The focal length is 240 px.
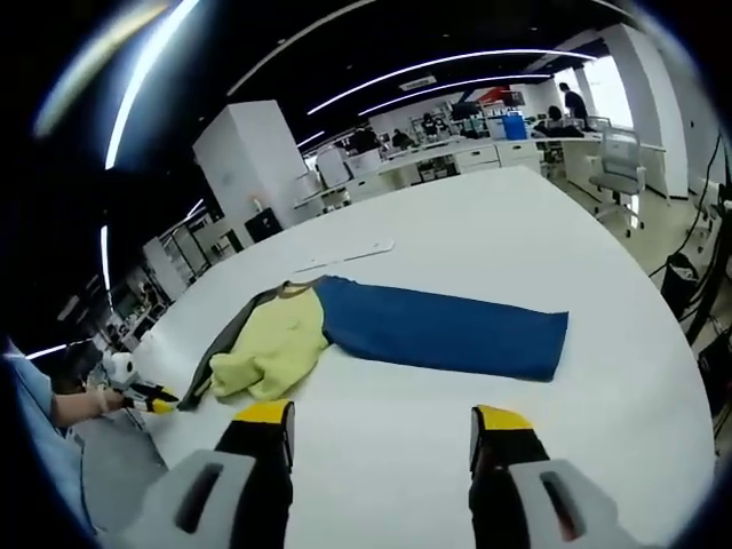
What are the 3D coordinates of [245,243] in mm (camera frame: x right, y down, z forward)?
(-1926, -740, 3034)

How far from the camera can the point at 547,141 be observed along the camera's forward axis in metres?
1.50

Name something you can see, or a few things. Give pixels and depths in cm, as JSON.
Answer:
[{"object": "long flat blue panel", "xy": [446, 329], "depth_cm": 28.5}, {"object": "thin white strip", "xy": [348, 255], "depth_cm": 60.3}, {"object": "yellow-green garment", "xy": [273, 343], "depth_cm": 38.6}]

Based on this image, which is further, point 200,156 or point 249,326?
point 200,156

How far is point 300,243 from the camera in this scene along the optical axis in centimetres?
93.4

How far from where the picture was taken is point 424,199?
78.5cm

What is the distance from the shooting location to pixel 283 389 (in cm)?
28.1

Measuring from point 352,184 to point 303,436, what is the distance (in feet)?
7.92

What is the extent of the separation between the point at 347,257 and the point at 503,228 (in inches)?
14.68

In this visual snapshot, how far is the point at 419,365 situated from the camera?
10.31 inches

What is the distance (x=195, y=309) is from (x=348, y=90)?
4962 millimetres

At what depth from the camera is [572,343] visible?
192 mm

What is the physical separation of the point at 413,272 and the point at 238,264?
1.16 meters

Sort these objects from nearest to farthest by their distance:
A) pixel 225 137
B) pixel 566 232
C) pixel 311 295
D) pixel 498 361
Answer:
pixel 498 361 < pixel 566 232 < pixel 311 295 < pixel 225 137

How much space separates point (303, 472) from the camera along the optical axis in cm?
19.0

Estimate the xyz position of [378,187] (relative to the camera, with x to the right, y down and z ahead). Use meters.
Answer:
(-0.014, -1.075, 2.248)

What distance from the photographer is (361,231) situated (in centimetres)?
72.8

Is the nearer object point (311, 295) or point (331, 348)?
point (331, 348)
